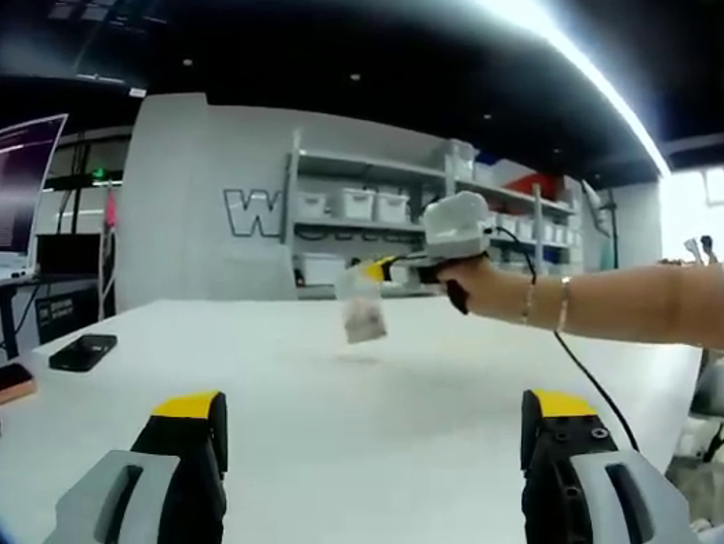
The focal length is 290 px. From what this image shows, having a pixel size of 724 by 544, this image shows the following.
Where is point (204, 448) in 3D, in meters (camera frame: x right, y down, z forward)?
(-0.047, 0.052, 0.066)

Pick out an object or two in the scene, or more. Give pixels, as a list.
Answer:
- black cable (606, 396)
- small clear bag (363, 312)
- phone (84, 351)

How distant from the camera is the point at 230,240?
2.994 metres

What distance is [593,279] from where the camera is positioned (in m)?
0.222

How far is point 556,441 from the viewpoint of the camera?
6.2 cm

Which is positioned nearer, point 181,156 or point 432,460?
point 432,460

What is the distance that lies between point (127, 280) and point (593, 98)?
5960mm

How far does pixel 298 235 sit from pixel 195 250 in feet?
3.897

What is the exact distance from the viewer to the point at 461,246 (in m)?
0.315

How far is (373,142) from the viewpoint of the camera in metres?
3.615

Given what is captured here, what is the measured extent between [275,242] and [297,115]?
1.635m

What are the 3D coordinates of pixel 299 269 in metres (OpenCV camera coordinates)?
(-0.646, -0.021, 2.996)

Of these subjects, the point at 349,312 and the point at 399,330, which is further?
the point at 399,330

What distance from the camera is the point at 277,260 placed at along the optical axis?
1533mm

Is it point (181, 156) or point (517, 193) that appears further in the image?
point (517, 193)

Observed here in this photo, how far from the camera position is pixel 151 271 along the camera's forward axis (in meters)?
2.510

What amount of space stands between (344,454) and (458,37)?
318.9cm

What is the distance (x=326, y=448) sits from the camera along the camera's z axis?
207 millimetres
